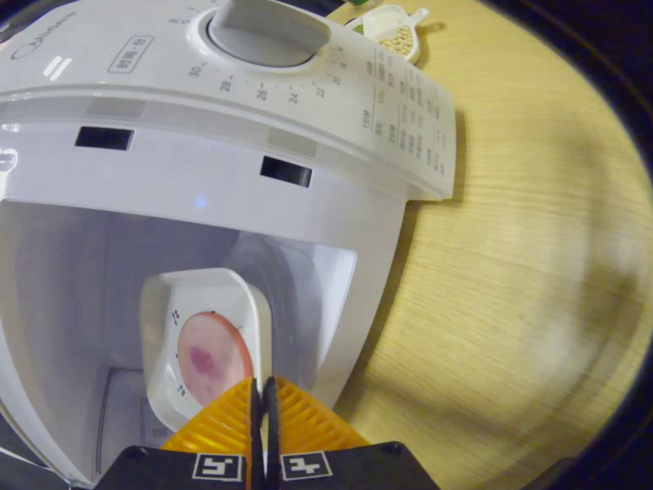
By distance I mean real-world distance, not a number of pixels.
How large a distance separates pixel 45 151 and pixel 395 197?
0.580 ft

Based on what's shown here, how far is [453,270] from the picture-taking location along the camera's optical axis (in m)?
0.144

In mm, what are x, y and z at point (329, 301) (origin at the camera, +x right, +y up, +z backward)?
(3, -38, -159)

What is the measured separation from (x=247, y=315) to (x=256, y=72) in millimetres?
136

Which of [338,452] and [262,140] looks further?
[262,140]

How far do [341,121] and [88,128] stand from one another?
98 millimetres

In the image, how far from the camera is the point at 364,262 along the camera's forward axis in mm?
154

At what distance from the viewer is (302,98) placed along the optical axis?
0.274 feet

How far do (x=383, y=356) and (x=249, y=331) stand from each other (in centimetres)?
9.4

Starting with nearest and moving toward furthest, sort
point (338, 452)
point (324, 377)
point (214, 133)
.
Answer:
point (338, 452) < point (214, 133) < point (324, 377)

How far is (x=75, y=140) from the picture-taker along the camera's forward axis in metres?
0.063

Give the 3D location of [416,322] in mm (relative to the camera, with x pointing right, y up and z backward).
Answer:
(58, -51, -155)

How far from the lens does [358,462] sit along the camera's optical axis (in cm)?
5.4

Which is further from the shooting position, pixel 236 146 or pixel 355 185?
pixel 355 185

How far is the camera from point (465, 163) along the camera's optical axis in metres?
0.144

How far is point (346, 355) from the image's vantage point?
0.165 m

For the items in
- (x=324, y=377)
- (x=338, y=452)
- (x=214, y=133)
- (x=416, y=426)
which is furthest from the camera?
(x=324, y=377)

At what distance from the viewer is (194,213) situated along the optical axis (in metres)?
0.098

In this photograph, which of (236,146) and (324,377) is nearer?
(236,146)

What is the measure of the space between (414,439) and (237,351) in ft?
0.434

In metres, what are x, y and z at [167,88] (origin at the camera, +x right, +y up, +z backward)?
(-0.043, 0.057, -0.059)

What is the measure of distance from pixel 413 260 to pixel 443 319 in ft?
0.153

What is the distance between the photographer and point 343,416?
17.5cm
